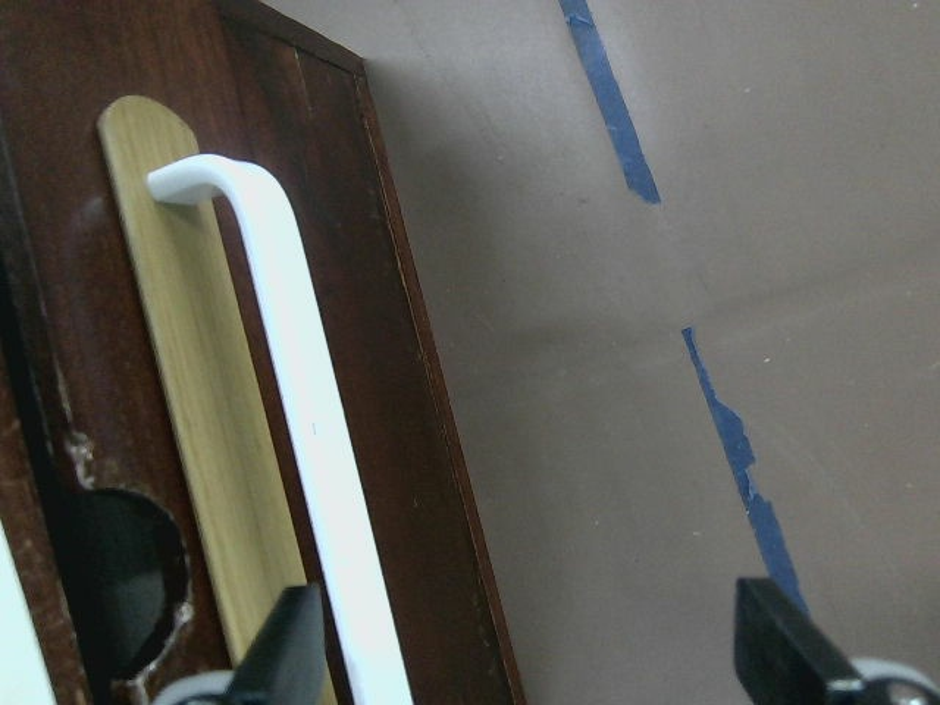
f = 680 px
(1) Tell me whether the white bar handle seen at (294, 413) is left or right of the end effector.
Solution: I'm going with left.
